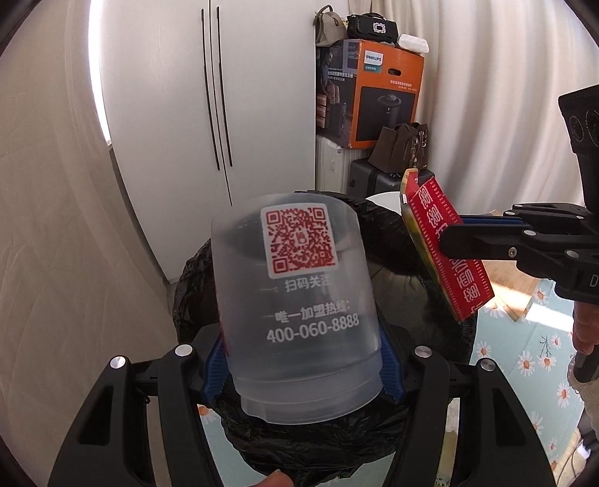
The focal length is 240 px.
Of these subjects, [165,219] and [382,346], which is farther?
[165,219]

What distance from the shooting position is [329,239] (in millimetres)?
69

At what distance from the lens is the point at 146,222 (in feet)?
3.372

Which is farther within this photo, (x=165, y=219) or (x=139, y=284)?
(x=165, y=219)

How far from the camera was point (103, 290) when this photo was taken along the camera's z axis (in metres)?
0.487

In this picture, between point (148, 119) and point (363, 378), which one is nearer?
point (363, 378)

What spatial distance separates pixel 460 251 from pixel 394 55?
109.4 cm

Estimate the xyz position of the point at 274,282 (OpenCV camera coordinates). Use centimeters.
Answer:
(-0.7, 1.0, 6.3)

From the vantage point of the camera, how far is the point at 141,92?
66.7cm

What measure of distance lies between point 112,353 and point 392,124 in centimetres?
139.7

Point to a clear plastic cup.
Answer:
[299,302]

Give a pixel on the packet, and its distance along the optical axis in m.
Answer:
(459, 284), 0.110 m

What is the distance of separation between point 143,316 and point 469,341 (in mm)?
912

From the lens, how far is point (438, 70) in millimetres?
766

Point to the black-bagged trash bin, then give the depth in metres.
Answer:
[427, 302], 0.199 metres

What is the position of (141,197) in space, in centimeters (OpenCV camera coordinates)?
(-75.3, -21.9, 94.1)

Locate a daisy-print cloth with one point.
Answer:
(534, 363)

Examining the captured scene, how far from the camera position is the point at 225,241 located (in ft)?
0.230

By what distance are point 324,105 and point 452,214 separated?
117.1 cm

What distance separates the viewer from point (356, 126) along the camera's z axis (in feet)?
3.097

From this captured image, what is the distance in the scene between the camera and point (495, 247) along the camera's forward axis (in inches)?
3.15
